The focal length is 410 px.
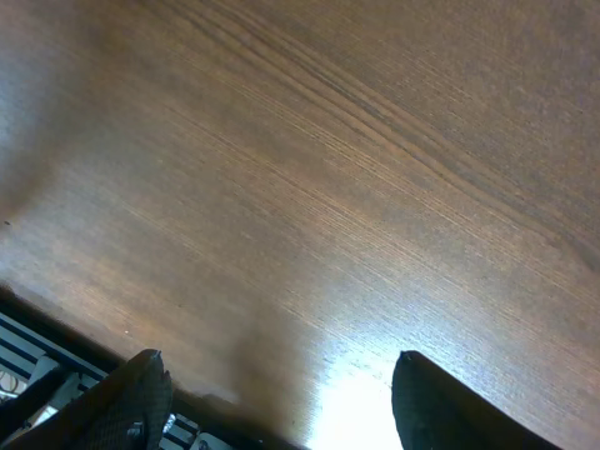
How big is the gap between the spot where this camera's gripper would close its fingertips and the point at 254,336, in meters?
0.32

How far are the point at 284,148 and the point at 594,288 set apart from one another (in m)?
0.30

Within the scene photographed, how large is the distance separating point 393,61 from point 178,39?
0.19 meters

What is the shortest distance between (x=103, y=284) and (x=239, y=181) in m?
0.17

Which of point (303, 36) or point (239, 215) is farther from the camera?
point (239, 215)

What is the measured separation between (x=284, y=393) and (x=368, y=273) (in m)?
0.15

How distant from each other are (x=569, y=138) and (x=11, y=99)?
19.68 inches

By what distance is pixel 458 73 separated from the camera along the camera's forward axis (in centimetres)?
34.5

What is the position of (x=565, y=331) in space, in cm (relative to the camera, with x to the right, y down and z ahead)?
(24.4, 9.8, 38.3)

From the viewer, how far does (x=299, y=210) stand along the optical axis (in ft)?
1.22

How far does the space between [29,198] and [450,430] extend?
431 millimetres

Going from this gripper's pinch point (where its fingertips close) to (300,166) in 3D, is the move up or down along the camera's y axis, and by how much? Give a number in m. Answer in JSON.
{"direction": "up", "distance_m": 0.087}

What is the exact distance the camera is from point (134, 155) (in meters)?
0.37

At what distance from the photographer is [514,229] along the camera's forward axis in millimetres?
368

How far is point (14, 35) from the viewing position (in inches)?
13.88

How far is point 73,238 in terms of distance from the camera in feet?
1.27

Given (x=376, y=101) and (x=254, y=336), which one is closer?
(x=376, y=101)

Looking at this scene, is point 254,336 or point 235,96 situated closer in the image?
point 235,96

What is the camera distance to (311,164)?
364 mm

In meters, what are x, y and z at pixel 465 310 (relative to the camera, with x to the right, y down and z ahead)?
(0.153, 0.079, 0.383)

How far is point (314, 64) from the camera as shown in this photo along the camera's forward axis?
13.70 inches

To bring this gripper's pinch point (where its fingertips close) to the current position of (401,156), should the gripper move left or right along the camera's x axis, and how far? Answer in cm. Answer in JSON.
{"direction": "right", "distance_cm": 9.4}

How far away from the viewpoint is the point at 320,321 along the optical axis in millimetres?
392

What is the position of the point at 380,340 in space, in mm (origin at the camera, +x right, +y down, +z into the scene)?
(77, 111, 393)

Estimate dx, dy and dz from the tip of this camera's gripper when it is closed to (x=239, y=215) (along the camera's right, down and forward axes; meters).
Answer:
(-0.051, -0.043, 0.281)
